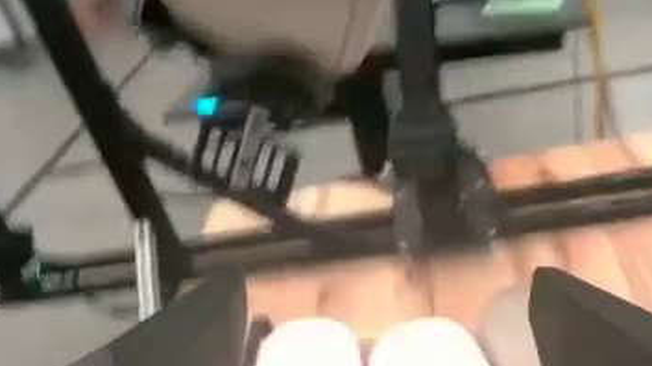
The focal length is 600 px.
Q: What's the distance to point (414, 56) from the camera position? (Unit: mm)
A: 641
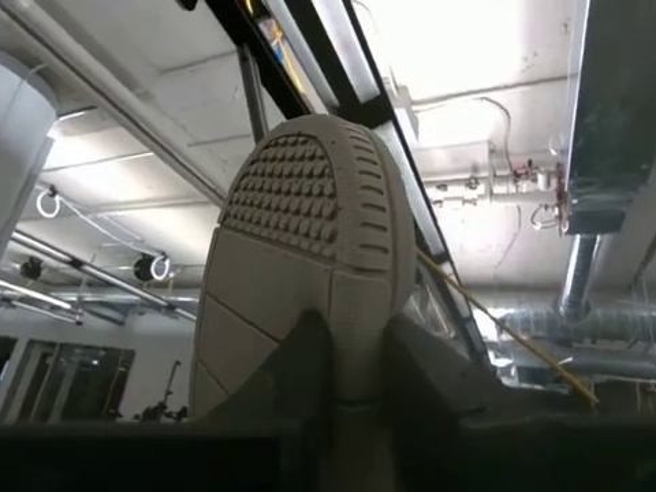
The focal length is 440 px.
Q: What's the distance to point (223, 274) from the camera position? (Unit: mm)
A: 146
